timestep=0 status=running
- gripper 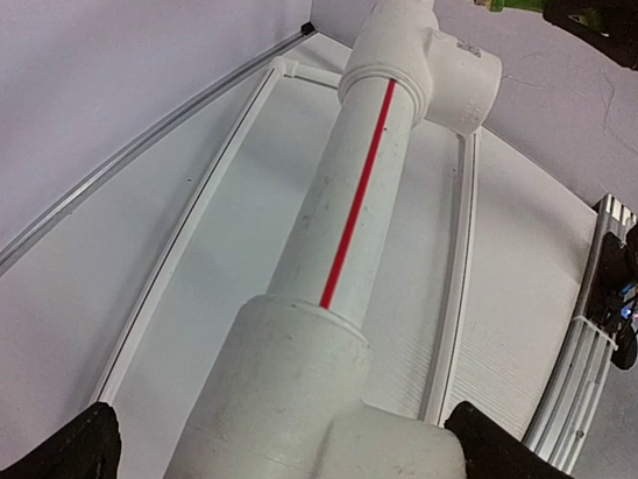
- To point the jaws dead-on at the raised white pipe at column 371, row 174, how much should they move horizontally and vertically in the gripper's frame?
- right: 0.023 m; up: 0.055 m
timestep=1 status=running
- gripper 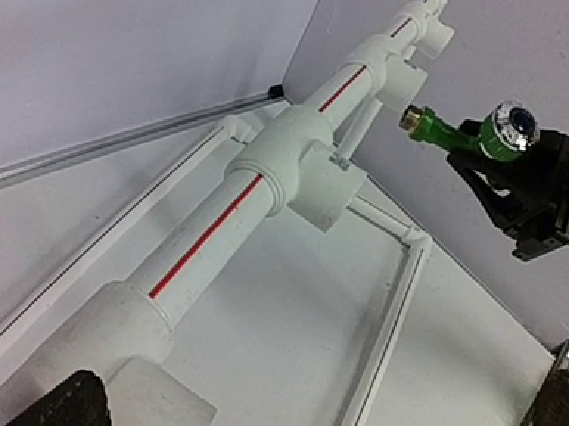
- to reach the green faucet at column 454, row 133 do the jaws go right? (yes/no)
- yes
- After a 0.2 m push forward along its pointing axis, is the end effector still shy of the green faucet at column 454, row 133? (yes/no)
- yes
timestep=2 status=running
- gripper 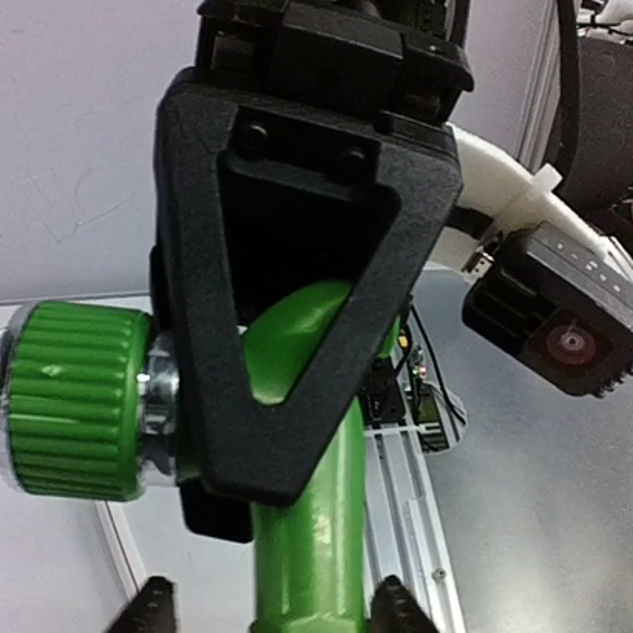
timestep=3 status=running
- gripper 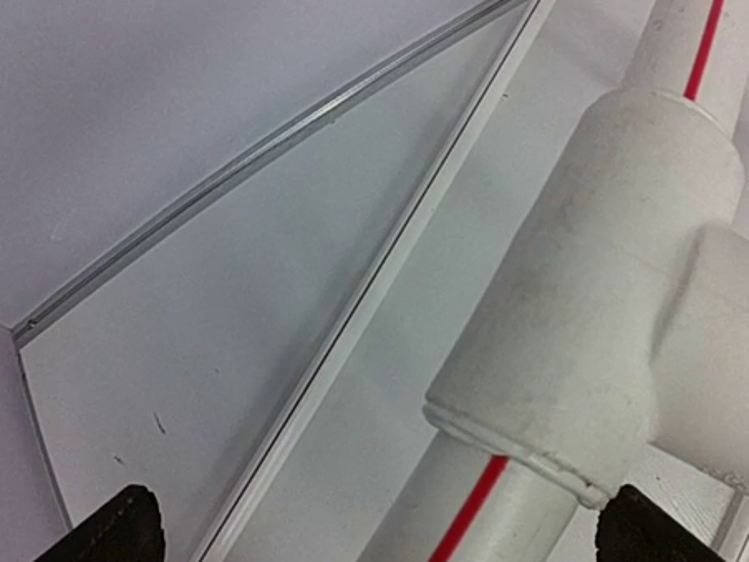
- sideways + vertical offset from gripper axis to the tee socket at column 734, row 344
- right: 0.047 m; up: 0.045 m
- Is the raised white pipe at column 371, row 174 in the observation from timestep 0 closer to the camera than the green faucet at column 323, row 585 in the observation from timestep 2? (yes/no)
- no
